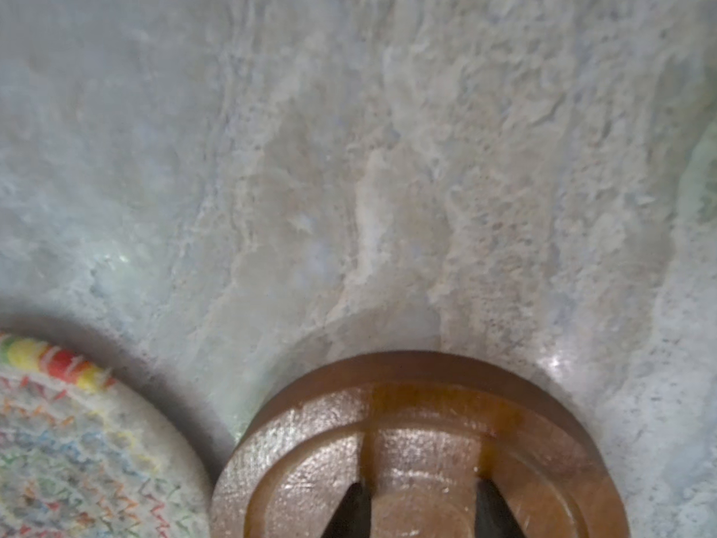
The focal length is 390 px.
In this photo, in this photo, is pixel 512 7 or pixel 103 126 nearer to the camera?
pixel 512 7

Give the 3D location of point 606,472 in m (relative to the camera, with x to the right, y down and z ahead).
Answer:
(0.058, 0.045, 0.082)

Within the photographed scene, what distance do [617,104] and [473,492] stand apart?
0.09 m

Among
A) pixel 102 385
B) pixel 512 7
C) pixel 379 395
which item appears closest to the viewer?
pixel 512 7

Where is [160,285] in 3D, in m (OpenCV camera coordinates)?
(-0.046, 0.004, 0.101)

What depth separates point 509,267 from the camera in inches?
3.17

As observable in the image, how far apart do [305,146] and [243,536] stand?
9.5 cm

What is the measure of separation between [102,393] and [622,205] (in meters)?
0.13

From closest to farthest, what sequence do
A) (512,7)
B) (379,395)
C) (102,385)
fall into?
(512,7) → (379,395) → (102,385)

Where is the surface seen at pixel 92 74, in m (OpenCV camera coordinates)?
(-0.051, -0.036, 0.086)

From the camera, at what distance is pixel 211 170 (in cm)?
8.8

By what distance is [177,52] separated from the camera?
0.08m

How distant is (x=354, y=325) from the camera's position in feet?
0.31

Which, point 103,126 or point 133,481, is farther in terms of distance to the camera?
point 133,481

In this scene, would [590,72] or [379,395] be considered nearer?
[590,72]

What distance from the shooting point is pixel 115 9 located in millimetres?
81

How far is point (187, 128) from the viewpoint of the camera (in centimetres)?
8.6

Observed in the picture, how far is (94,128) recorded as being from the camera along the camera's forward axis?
90 millimetres

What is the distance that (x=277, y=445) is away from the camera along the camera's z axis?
95 millimetres

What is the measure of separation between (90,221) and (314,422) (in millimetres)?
66

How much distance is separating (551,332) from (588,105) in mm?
45

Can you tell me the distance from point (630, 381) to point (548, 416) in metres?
0.02

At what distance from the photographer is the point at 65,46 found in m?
0.09
